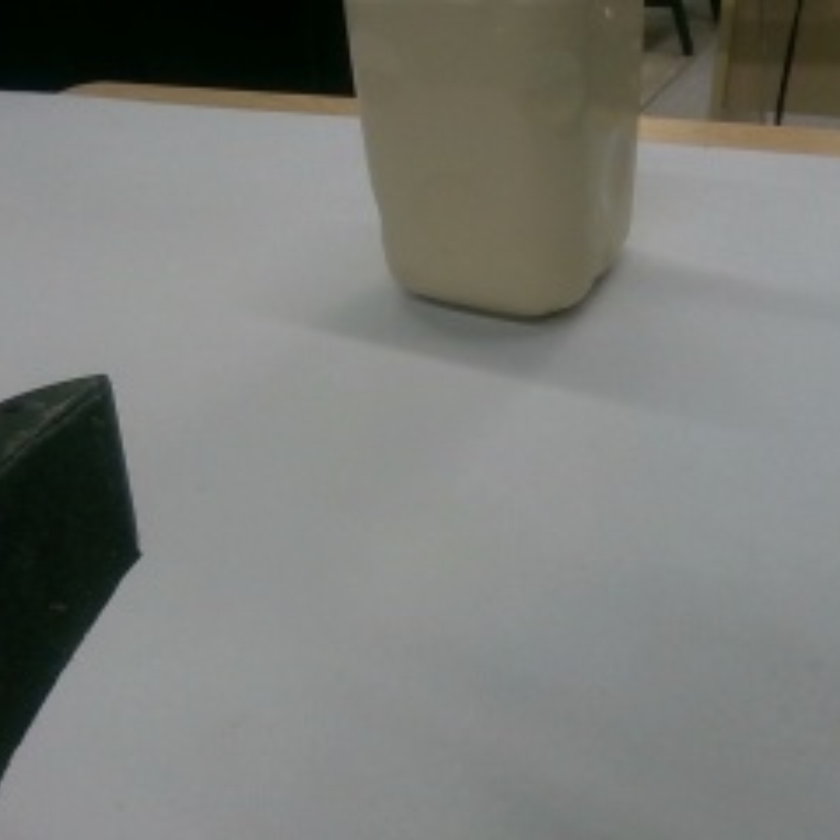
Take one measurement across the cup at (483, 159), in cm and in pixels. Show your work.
Physical size ≈ 9.5 cm
Opposite edges: (369, 159), (635, 159)
Apparent size = 635 − 369 = 266 px
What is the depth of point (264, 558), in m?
0.201
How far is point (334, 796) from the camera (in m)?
0.149
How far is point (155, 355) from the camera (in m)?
0.287
